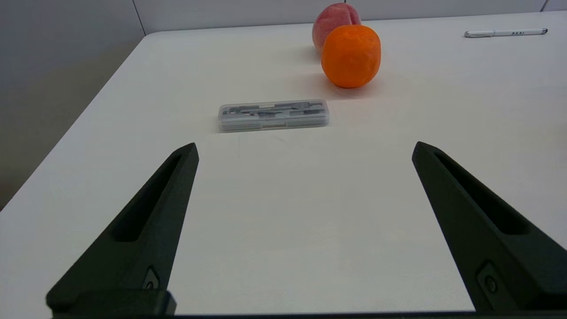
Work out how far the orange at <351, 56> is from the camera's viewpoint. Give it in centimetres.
34.3 cm from the camera.
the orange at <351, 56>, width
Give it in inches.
It's about 2.9 in across.
